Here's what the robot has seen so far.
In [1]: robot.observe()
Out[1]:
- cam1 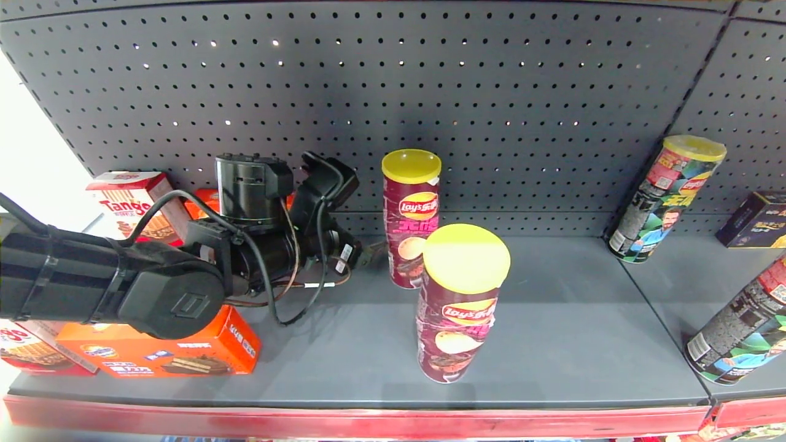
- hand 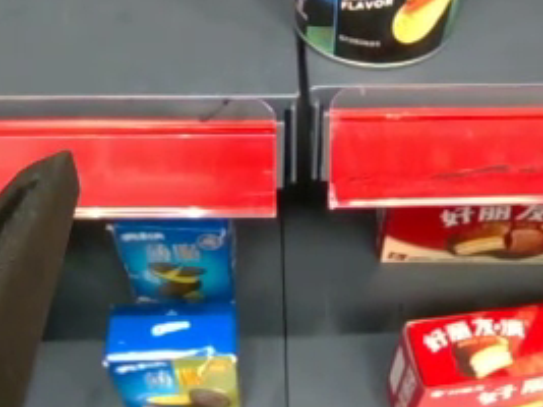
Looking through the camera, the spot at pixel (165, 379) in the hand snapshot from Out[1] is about 0.477 metres away.
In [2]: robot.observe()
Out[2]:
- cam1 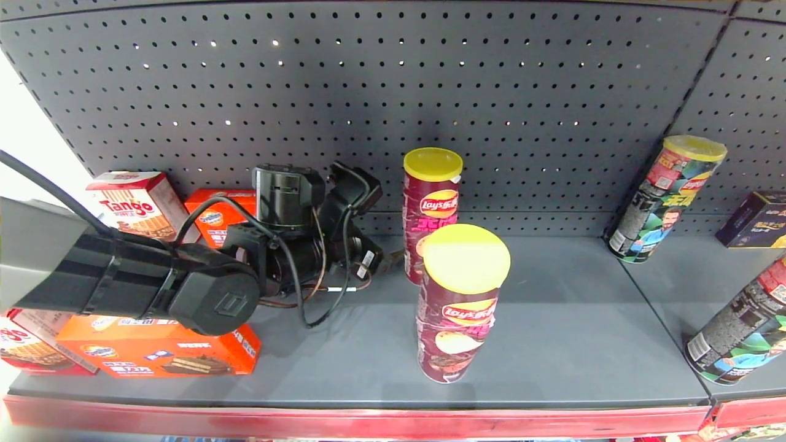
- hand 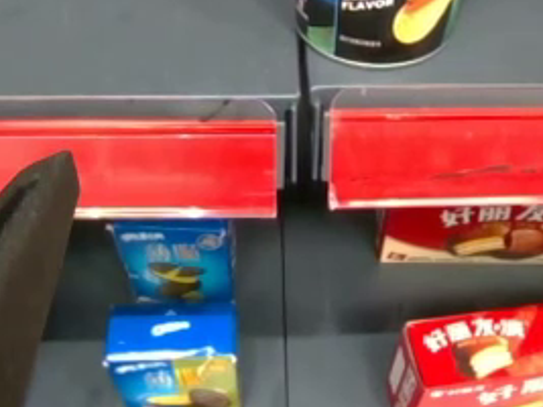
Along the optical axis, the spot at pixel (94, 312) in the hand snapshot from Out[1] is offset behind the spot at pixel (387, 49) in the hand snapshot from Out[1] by 0.353 metres.
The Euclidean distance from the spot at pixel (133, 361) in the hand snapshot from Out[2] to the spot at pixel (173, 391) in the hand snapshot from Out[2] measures 0.050 metres.
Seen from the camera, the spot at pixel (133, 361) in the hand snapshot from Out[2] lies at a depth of 0.462 metres.
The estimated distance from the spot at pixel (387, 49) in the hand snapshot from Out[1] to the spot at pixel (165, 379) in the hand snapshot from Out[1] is 0.318 metres.
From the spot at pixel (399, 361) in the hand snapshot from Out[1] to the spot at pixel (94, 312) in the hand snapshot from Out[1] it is 0.272 metres.
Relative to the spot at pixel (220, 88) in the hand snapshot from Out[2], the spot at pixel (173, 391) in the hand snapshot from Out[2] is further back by 0.243 metres.
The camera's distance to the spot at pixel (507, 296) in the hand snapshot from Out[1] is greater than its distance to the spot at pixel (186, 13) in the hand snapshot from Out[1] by 0.300 metres.
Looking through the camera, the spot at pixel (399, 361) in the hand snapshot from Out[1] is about 0.499 metres away.
